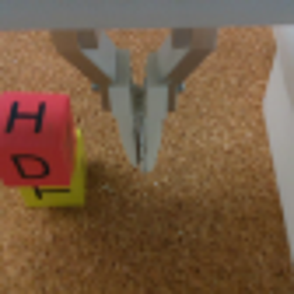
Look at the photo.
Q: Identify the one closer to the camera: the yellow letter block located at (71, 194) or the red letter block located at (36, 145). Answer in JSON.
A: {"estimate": "red letter block"}
